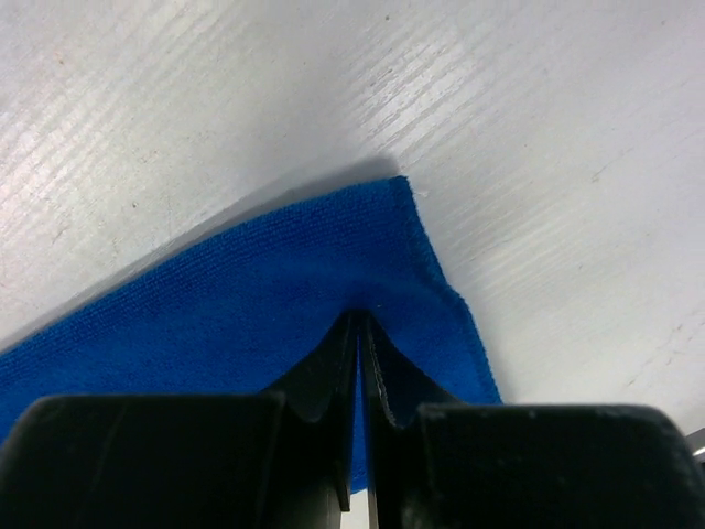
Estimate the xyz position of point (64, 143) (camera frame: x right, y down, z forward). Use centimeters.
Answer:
(-7.8, -3.3, 11.2)

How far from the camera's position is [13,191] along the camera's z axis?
0.117 meters

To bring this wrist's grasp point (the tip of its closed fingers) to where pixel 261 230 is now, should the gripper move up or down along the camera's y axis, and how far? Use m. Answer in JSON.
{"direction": "up", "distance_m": 0.030}

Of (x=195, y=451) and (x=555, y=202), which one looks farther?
(x=555, y=202)

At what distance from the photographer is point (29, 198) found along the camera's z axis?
118mm

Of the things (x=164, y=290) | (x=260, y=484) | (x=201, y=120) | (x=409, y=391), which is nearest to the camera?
(x=260, y=484)

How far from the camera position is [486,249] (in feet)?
0.483

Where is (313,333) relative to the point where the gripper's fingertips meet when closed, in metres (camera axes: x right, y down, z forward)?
(-0.016, 0.004, 0.006)

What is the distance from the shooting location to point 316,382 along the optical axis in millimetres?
86

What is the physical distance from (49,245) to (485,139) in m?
0.132

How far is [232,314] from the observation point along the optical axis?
0.147 metres

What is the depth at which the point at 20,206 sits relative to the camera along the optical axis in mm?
119

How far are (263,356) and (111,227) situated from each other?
0.220 feet

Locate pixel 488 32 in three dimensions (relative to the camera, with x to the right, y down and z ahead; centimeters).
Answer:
(3.3, -6.2, 11.2)

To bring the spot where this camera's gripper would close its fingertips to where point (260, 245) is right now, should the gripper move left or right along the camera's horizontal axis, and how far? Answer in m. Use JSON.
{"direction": "left", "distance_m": 0.029}

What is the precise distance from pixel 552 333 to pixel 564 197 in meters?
0.059

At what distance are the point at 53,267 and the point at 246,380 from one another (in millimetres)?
75

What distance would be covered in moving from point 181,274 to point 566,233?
5.04 inches

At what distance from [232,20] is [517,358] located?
154mm

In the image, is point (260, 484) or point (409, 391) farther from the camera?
point (409, 391)

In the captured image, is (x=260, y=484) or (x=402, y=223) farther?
(x=402, y=223)

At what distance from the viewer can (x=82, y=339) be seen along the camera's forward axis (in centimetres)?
14.4

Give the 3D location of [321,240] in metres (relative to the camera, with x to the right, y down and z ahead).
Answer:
(-0.012, -0.009, 0.131)

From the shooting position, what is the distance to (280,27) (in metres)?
0.105

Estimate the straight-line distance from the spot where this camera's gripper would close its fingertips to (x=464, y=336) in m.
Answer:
0.042

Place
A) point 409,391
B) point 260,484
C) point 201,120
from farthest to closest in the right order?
point 201,120 → point 409,391 → point 260,484

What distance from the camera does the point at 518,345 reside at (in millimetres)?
173
